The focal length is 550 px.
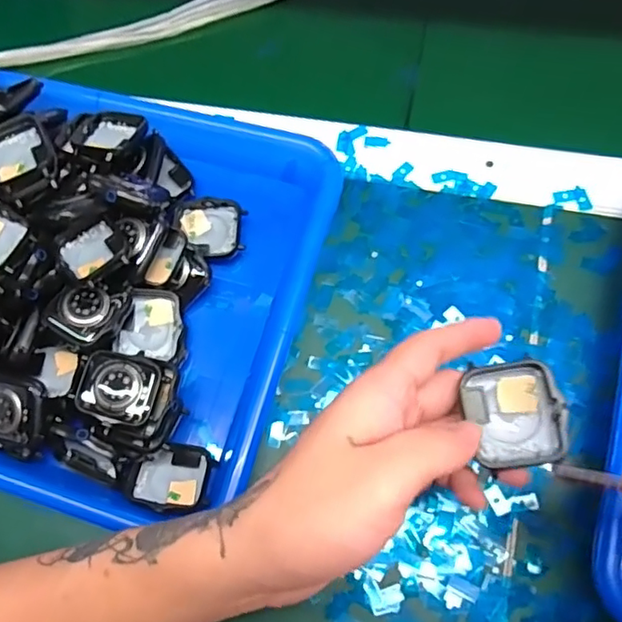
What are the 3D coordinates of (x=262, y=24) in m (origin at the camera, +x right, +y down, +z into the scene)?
(-0.041, -0.211, 0.437)

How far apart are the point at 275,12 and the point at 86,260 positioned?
0.250m

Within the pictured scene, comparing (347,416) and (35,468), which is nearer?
(347,416)

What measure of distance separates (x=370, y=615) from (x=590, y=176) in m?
0.291

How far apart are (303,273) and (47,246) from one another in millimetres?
145

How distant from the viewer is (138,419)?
27.5cm

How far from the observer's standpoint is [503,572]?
0.942ft

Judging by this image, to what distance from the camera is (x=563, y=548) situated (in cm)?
29.2

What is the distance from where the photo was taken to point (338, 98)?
1.581 ft

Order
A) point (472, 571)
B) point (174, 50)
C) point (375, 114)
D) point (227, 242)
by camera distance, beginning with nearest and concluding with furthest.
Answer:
point (472, 571) → point (227, 242) → point (174, 50) → point (375, 114)

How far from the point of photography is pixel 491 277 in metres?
0.345

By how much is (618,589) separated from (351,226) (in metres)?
0.233

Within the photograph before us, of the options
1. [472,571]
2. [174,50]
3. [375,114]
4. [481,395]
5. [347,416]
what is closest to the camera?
[347,416]

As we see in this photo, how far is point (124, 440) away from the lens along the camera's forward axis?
28.2 centimetres

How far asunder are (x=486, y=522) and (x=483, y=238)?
0.166m

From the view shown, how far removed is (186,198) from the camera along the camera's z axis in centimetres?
35.3

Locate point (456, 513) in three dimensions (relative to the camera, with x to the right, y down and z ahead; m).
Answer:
(0.075, 0.109, 0.297)

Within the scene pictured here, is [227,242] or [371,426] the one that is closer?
[371,426]

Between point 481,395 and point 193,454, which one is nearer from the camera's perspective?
point 481,395

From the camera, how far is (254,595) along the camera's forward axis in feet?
0.687

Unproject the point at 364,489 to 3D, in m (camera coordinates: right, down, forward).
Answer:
(0.018, 0.065, 0.196)

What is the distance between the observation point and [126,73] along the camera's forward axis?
0.421m

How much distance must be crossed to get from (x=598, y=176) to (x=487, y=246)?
8.5 cm
